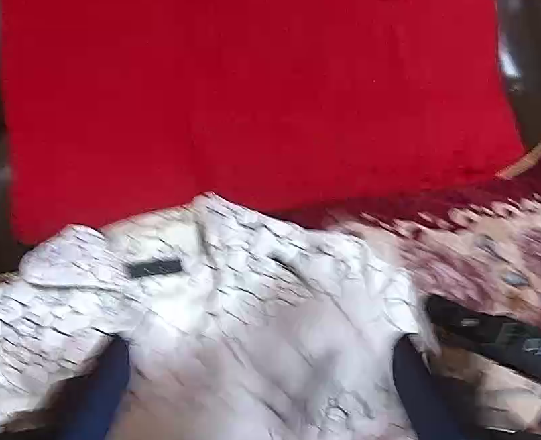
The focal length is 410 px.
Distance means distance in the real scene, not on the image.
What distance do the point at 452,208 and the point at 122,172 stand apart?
17.08 inches

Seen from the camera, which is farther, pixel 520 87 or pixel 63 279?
pixel 520 87

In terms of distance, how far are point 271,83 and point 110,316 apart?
30.8 cm

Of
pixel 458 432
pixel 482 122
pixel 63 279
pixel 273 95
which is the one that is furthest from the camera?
pixel 482 122

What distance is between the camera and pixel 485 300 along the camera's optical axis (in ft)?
1.313

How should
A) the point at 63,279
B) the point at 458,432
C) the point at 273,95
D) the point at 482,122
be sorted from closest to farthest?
the point at 458,432 → the point at 63,279 → the point at 273,95 → the point at 482,122

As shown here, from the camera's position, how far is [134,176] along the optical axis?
43.2cm

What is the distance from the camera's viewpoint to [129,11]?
38.3 centimetres

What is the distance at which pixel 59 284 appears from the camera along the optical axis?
350mm

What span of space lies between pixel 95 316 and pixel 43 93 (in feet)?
0.829

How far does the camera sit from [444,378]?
0.089 meters

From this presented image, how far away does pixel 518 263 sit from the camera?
437 millimetres

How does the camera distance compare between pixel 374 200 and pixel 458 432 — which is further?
pixel 374 200

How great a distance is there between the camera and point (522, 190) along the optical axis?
1.971 ft

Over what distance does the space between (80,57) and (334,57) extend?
0.305 meters

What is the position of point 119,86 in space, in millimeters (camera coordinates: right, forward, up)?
(-158, 398, 141)

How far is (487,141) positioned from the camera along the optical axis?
0.596m

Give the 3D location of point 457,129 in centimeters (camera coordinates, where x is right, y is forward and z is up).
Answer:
(28.6, 57.1, 13.9)

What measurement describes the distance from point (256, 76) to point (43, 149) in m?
0.259

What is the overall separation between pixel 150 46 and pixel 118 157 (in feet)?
0.413

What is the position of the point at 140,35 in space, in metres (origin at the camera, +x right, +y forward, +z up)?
(-0.137, 0.392, 0.198)

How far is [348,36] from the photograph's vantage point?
0.494 meters
